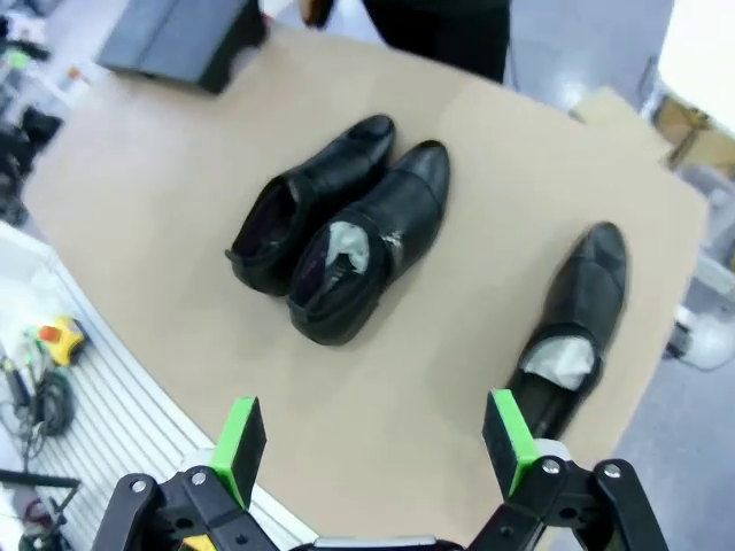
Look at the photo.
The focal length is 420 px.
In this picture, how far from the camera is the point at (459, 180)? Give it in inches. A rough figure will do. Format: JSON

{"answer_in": 19}

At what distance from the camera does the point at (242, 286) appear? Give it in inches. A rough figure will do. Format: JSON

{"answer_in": 20}

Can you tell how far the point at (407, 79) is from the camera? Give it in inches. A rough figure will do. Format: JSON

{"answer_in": 22}

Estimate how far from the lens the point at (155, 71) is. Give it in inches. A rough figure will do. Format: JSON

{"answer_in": 24}

